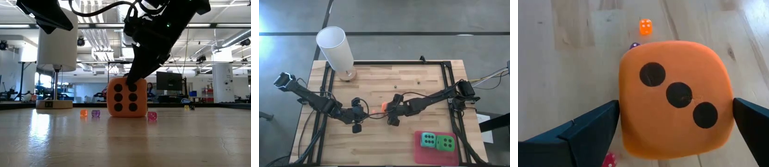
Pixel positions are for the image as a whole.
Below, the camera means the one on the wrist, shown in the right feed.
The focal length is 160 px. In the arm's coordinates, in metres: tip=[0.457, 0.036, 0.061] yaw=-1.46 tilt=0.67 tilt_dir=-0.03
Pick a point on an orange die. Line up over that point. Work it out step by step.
Orange die: at (676, 96)
Going straight down, the gripper lands at: (679, 107)
Error right in the picture ≈ -0.005 m
Error up in the picture ≈ 0.005 m
Picture right, in the arm's axes = (cos(yaw), sin(yaw)) = (cos(-1.46), sin(-1.46)) = (0.111, -0.994)
Picture up, in the arm's axes = (-sin(yaw), cos(yaw)) = (0.994, 0.111)
Move = error right * picture right + error up * picture up = -0.005 * (0.111, -0.994) + 0.005 * (0.994, 0.111) = (0.004, 0.006) m
Goal = tip + move = (0.457, 0.036) + (0.004, 0.006) = (0.461, 0.042) m
Distance to move = sqrt(0.004^2 + 0.006^2) = 0.007 m
Lined up to begin with (within 0.02 m)? 0.007 < 0.02, so yes
